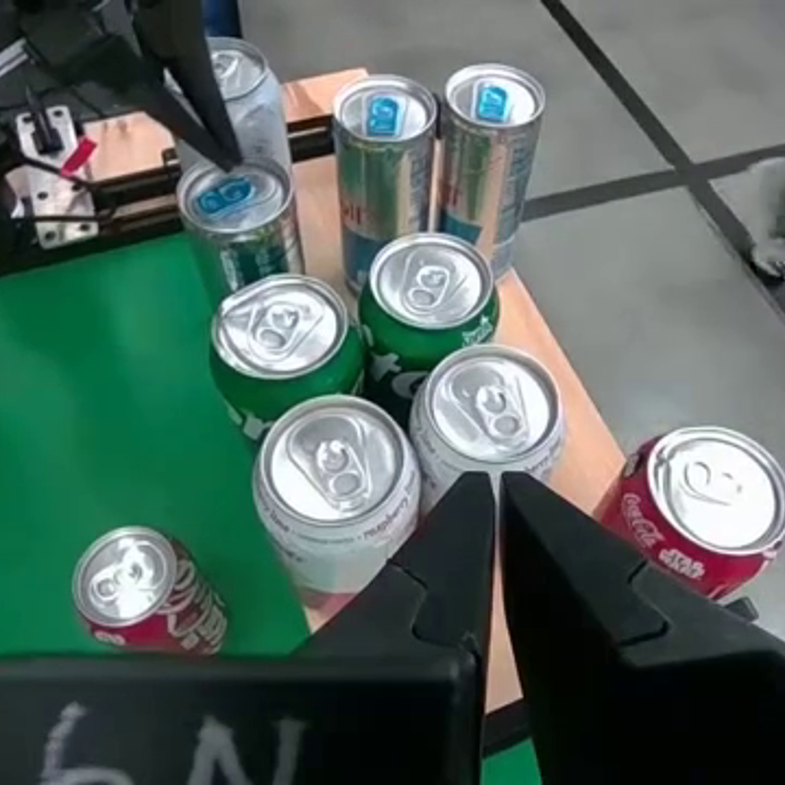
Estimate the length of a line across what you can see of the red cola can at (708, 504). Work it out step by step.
Actual span ≈ 6.1 cm
Edges: (634, 453), (776, 550)
Apparent span = √((776 − 634)² + (550 − 453)²) = 172 px
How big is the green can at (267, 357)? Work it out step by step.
Actual span ≈ 6.0 cm
Edges: (216, 383), (347, 318)
Apparent span = √((347 − 216)² + (383 − 318)²) = 146 px
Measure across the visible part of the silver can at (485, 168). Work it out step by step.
Actual span ≈ 4.8 cm
Edges: (443, 161), (529, 176)
Apparent span = √((529 − 443)² + (176 − 161)²) = 87 px
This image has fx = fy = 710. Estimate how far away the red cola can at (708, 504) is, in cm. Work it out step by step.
Distance from the camera = focal length × actual span ÷ apparent span = 710 × 6.1 ÷ 172 = 25.2 cm
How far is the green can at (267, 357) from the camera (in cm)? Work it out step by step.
Distance from the camera = focal length × actual span ÷ apparent span = 710 × 6.0 ÷ 146 = 29.2 cm
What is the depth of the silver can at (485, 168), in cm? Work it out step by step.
Distance from the camera = focal length × actual span ÷ apparent span = 710 × 4.8 ÷ 87 = 39.2 cm
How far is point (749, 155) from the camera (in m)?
2.027
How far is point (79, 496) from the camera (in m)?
0.528
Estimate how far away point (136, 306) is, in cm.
62.2
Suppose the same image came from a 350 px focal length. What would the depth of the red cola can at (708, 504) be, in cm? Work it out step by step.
Distance from the camera = focal length × actual span ÷ apparent span = 350 × 6.1 ÷ 172 = 12.4 cm
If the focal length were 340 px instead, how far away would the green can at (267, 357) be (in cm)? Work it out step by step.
Distance from the camera = focal length × actual span ÷ apparent span = 340 × 6.0 ÷ 146 = 14.0 cm
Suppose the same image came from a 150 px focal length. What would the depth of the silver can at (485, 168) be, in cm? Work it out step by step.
Distance from the camera = focal length × actual span ÷ apparent span = 150 × 4.8 ÷ 87 = 8.3 cm
